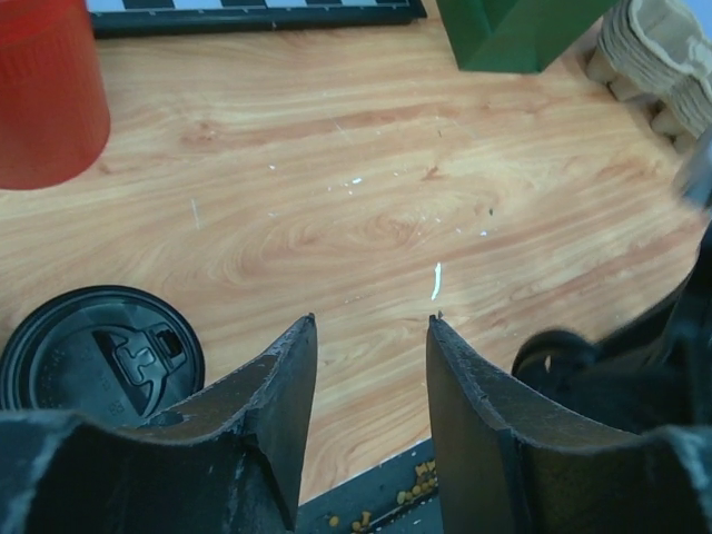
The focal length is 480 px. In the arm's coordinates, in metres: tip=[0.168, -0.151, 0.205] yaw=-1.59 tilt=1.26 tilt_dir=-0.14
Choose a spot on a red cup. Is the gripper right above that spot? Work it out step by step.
Red cup: at (1, 105)
Where the gripper would land: (264, 389)
Gap right in the picture ≈ -0.152 m
Gap up in the picture ≈ 0.118 m
Picture right, in the arm's axes = (cos(yaw), sin(yaw)) = (cos(-1.59), sin(-1.59)) = (-0.019, -1.000)
Picture up, in the arm's axes = (-sin(yaw), cos(yaw)) = (1.000, -0.019)
Move = gap right · picture right + gap up · picture up = -0.152 · (-0.019, -1.000) + 0.118 · (1.000, -0.019) = (0.121, 0.150) m
Goal = tip + move = (0.168, -0.151) + (0.121, 0.150) = (0.289, -0.001) m
Length of the move = √(0.121² + 0.150²) = 0.193 m
Lined up (within 0.02 m)? 0.193 ≥ 0.02, so no
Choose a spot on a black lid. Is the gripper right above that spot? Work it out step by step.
Black lid: at (102, 355)
Where the gripper would land: (264, 389)
Gap right in the picture ≈ -0.092 m
Gap up in the picture ≈ 0.007 m
Picture right, in the arm's axes = (cos(yaw), sin(yaw)) = (cos(-1.59), sin(-1.59)) = (-0.019, -1.000)
Picture up, in the arm's axes = (-sin(yaw), cos(yaw)) = (1.000, -0.019)
Move = gap right · picture right + gap up · picture up = -0.092 · (-0.019, -1.000) + 0.007 · (1.000, -0.019) = (0.009, 0.092) m
Goal = tip + move = (0.168, -0.151) + (0.009, 0.092) = (0.177, -0.059) m
Length of the move = √(0.009² + 0.092²) = 0.092 m
Lined up (within 0.02 m)? 0.092 ≥ 0.02, so no
